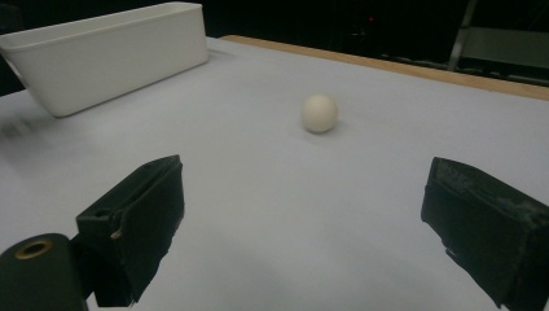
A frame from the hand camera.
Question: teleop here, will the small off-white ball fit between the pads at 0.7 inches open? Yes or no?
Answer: No

